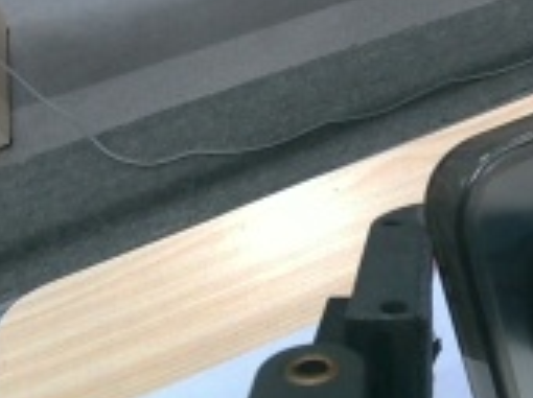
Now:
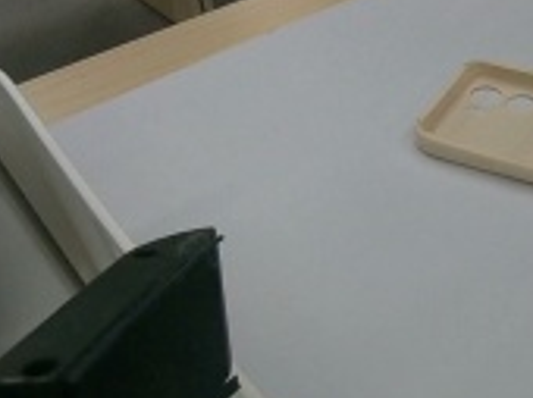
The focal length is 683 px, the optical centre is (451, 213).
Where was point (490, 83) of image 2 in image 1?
out of view
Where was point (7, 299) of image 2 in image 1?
out of view
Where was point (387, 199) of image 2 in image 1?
out of view
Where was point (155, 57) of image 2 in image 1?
out of view
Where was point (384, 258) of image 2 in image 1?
out of view
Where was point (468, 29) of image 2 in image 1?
out of view
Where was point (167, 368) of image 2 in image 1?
on the gripper
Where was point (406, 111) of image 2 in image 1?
out of view
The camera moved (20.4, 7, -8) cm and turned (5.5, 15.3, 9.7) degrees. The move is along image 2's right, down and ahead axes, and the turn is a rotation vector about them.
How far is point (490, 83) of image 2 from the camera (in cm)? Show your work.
In image 1: out of view, so can't triangulate
Depth ~ 39.2 cm
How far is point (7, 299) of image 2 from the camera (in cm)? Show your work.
In image 1: out of view, so can't triangulate
Depth ~ 23.0 cm
